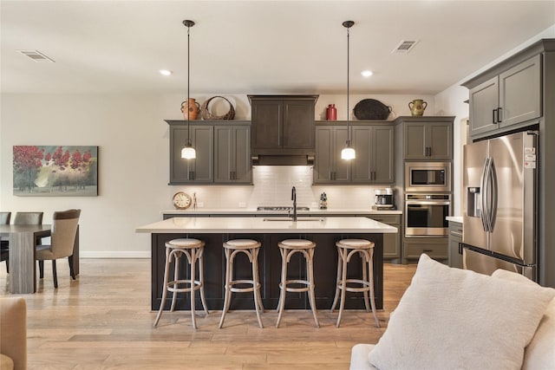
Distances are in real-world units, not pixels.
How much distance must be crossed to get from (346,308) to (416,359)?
2345 millimetres

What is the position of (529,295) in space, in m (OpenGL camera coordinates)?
(0.85, -0.37, -1.19)

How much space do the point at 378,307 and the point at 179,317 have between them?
1.95m

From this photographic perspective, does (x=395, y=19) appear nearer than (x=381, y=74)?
Yes

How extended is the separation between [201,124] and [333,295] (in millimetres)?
3558

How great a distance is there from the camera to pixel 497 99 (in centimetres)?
345

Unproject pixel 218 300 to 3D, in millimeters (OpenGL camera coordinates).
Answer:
(-583, -1149, -3506)

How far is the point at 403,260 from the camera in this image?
5.56 meters

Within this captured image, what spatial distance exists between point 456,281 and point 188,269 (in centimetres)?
273

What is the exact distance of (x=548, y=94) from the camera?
2879 millimetres

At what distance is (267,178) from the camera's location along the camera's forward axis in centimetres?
613

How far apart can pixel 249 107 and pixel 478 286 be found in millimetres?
5293

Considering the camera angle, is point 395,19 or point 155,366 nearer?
point 155,366

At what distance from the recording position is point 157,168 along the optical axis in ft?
20.1

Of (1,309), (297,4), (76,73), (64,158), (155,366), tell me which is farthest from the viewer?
(64,158)

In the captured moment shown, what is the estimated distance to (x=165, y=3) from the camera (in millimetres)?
3041

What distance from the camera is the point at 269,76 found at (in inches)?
201

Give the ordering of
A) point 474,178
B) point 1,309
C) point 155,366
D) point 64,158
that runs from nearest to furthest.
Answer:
1. point 1,309
2. point 155,366
3. point 474,178
4. point 64,158

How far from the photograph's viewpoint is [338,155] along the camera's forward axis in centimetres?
587

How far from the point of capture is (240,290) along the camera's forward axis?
3.15m

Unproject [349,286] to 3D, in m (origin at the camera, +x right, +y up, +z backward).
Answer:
(0.72, -1.03, -3.56)

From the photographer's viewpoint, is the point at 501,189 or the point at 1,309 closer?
the point at 1,309

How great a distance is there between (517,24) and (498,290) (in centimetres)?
327
